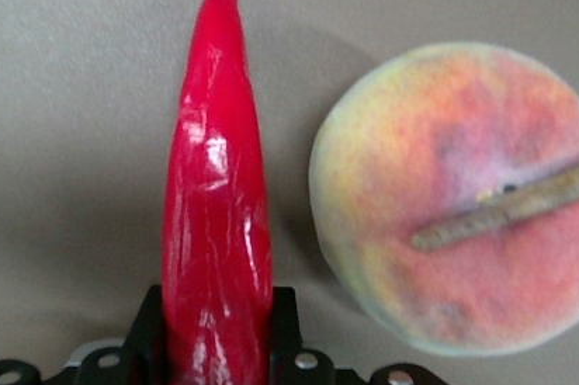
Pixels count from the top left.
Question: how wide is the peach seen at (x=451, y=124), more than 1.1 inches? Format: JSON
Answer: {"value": true}

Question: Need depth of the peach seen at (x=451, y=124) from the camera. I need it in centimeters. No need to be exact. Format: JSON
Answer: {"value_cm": 12}

